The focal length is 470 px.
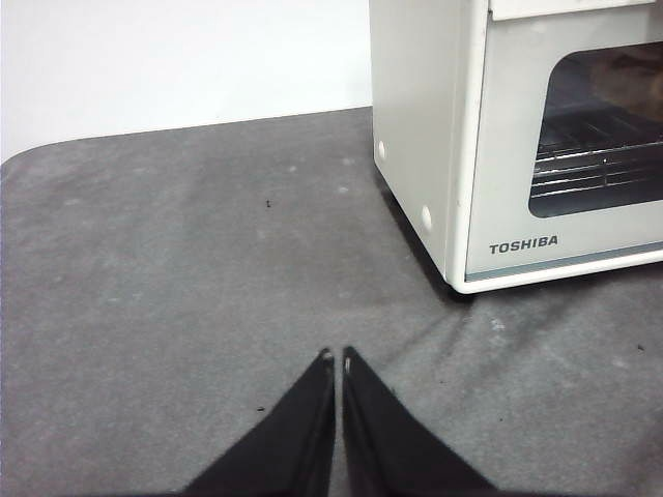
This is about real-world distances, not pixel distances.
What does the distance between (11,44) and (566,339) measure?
705 mm

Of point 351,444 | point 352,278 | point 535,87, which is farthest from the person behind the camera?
point 352,278

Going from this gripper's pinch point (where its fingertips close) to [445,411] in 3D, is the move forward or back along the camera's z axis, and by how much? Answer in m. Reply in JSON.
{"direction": "forward", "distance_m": 0.114}

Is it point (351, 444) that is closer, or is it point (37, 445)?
point (351, 444)

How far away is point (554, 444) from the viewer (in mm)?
227

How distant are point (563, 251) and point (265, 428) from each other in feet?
0.818

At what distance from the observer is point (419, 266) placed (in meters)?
0.355

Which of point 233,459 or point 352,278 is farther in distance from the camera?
point 352,278

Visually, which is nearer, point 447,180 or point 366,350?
point 447,180

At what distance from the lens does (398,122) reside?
341 millimetres

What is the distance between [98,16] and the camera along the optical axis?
1.946 feet

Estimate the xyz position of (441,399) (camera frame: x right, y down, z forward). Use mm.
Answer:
(55, 81, 253)

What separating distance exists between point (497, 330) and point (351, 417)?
22.5 centimetres

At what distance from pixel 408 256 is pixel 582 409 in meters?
0.163

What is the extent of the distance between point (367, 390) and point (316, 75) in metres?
0.644

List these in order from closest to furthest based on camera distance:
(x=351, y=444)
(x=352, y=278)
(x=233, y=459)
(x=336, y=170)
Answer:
(x=233, y=459), (x=351, y=444), (x=352, y=278), (x=336, y=170)

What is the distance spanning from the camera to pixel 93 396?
0.274 metres

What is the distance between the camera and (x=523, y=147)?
9.33 inches

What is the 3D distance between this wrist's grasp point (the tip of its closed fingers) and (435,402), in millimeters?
141

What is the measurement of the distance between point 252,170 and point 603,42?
0.390 m

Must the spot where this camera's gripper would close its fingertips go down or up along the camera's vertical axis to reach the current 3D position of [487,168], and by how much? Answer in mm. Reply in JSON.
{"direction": "up", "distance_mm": 68}

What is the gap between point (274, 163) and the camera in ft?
1.803

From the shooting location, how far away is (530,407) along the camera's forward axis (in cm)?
24.4

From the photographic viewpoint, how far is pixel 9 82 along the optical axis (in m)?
0.616

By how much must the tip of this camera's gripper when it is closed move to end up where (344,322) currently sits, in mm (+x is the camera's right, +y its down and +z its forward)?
(3, 22, 177)

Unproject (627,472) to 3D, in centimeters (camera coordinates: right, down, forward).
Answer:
(13.0, 10.1, 21.2)

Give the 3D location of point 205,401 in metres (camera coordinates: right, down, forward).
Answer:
(-0.075, 0.086, 0.265)
